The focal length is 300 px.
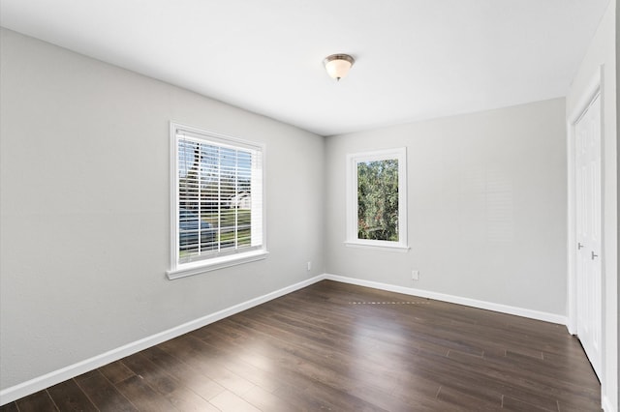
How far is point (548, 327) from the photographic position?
318 centimetres

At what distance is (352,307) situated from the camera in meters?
3.82

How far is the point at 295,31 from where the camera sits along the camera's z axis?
2.07 meters

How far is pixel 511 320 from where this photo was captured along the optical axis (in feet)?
11.1

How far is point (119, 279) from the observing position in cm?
256

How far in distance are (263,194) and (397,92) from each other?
208 cm

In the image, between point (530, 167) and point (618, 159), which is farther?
point (530, 167)

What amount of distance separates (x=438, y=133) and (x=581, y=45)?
1875mm

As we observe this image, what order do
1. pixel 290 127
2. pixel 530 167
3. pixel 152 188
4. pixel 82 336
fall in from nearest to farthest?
1. pixel 82 336
2. pixel 152 188
3. pixel 530 167
4. pixel 290 127

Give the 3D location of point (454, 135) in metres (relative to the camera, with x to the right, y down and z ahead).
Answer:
(1.93, -0.94, 3.96)

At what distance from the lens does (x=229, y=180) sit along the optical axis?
3.60 metres

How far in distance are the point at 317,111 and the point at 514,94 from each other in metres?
2.21

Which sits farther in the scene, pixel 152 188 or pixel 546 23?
pixel 152 188

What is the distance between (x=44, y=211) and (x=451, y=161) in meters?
4.31

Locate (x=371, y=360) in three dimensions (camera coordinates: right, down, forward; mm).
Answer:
(523, 1315, 2521)

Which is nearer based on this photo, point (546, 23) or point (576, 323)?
point (546, 23)

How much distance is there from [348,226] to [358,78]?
2660 mm

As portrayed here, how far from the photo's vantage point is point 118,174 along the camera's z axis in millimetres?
2574

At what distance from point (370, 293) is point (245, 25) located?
3.72m

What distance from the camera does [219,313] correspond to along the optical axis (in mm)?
3402

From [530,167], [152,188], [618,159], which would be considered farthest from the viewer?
[530,167]

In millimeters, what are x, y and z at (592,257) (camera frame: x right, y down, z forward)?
(2275, 417, 2387)

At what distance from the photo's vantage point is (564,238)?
3264mm
